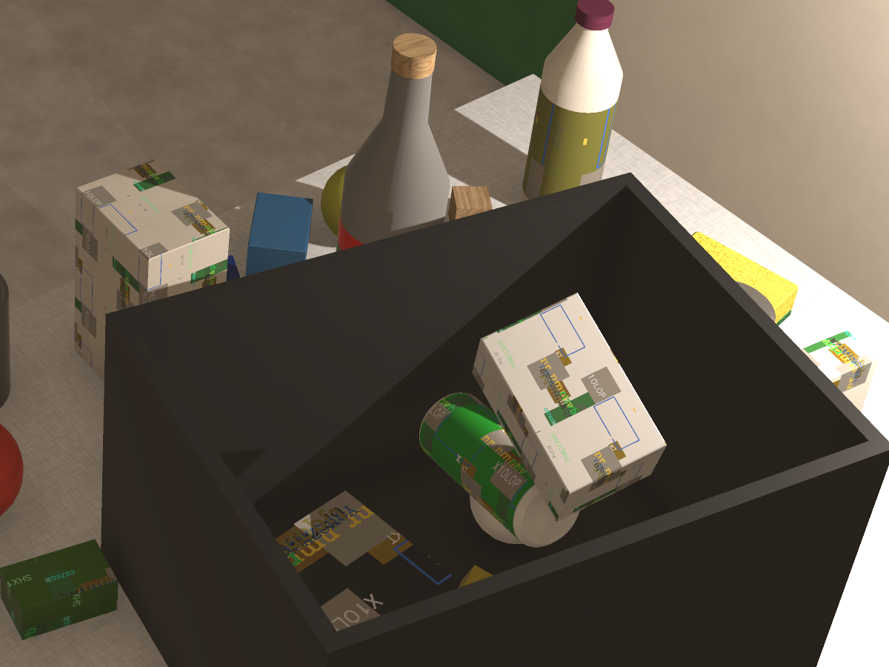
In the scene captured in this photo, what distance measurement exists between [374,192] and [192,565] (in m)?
0.323

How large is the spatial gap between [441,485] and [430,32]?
6.452ft

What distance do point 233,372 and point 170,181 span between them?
19.5 cm

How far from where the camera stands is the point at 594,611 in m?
1.287

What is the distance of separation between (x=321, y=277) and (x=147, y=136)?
1.802 m

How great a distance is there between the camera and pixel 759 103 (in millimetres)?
1931

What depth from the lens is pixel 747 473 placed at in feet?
4.850

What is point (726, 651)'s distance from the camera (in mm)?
1405

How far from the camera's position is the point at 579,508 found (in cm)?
140.2

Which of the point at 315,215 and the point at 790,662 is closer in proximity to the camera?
the point at 790,662

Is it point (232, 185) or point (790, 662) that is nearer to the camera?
point (790, 662)

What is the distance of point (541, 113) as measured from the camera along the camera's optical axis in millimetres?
1775

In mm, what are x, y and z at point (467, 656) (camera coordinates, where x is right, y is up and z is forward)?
(13, -186, 1246)

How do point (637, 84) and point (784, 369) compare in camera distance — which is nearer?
point (784, 369)

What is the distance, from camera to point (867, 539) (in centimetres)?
159.7

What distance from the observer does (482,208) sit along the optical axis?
1.789 m

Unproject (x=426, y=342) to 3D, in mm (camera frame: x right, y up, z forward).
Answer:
(-13, -6, 1515)
